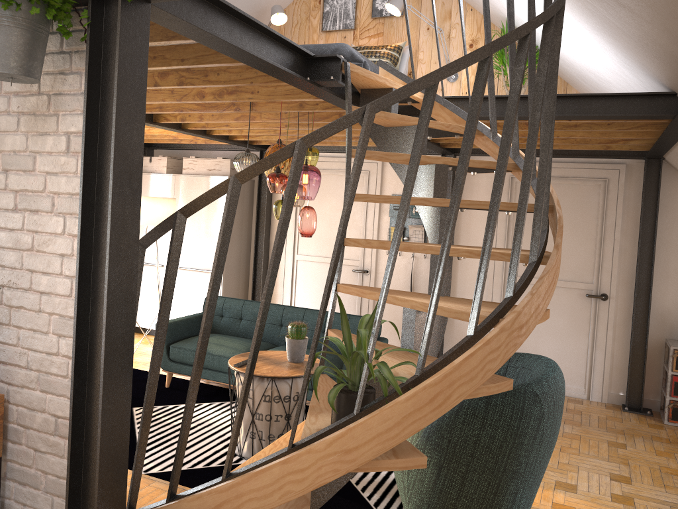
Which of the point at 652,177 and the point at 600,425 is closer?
the point at 600,425

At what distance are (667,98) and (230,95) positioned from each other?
2.68m

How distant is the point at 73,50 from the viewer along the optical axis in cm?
203

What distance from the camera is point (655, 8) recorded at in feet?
8.32

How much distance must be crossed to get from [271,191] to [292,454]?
7.75 ft

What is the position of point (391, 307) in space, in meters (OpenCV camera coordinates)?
(0.59, 0.87, 6.55)

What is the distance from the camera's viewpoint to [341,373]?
206 centimetres

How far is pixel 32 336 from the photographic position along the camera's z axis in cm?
212

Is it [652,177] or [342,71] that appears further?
[652,177]

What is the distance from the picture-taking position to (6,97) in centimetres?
217

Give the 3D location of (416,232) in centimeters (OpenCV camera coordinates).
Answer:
(84, 4, 638)

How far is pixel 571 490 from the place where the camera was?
148 inches

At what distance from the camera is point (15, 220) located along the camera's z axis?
2.15 meters

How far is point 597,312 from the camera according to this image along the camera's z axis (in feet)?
18.6

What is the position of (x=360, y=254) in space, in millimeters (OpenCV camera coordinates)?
(245, 280, 6674)

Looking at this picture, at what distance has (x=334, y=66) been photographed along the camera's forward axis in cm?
306

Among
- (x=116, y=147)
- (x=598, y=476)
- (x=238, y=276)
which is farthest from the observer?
(x=238, y=276)

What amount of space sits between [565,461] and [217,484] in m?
3.11

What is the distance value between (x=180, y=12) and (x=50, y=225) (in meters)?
0.90

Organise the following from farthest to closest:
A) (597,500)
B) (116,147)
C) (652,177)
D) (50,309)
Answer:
(652,177) > (597,500) > (50,309) > (116,147)

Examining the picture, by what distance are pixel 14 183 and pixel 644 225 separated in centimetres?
523

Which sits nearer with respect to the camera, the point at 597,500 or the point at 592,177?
the point at 597,500

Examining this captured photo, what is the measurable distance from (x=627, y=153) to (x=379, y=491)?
389cm
